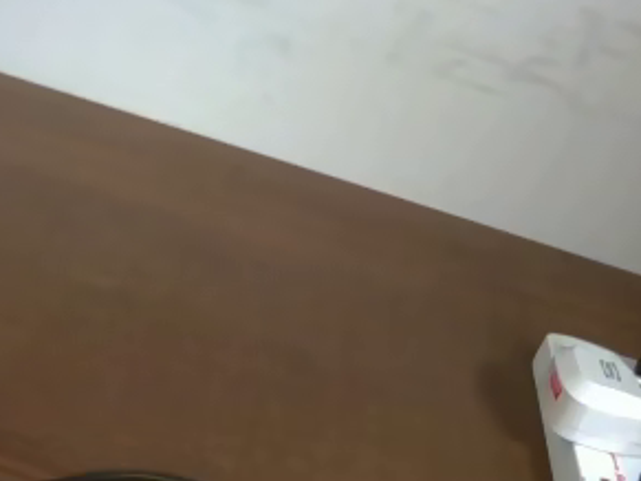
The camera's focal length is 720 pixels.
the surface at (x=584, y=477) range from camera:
34 cm
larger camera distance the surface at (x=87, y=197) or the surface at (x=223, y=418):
the surface at (x=87, y=197)
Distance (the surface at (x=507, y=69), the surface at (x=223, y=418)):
38 cm
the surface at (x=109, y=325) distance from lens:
38 cm
